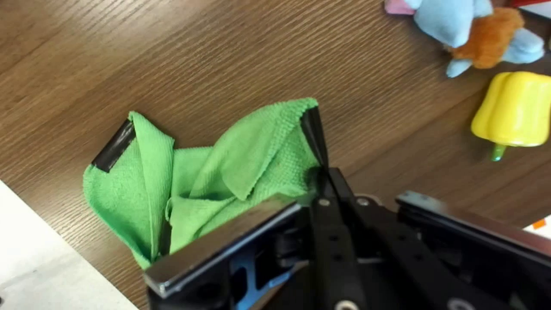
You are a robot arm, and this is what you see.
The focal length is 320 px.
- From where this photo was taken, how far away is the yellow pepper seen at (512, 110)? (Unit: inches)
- around 9.4 in
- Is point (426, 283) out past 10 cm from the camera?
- no
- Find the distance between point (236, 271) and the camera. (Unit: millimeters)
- around 93 mm
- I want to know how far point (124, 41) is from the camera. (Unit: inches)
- around 9.4 in
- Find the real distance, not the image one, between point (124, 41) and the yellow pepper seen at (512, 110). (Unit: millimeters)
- around 299 mm
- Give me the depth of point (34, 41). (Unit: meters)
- around 0.237 m
